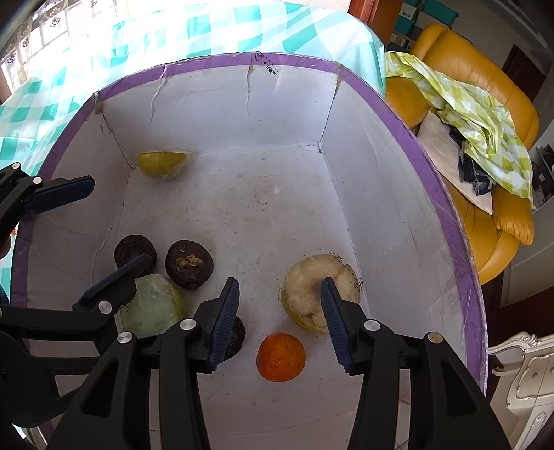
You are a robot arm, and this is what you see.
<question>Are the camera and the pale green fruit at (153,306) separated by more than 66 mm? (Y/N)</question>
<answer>Y</answer>
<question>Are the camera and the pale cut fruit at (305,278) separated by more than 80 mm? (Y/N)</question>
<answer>Y</answer>
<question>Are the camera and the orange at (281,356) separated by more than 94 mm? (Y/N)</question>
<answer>Y</answer>
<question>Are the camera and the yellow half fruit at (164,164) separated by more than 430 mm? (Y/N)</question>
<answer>N</answer>
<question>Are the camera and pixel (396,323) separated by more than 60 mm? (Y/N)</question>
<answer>Y</answer>
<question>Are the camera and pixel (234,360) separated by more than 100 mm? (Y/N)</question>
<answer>Y</answer>
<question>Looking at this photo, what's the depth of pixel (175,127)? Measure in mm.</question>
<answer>201 mm</answer>
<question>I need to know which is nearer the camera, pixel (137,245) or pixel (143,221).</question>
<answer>pixel (137,245)</answer>
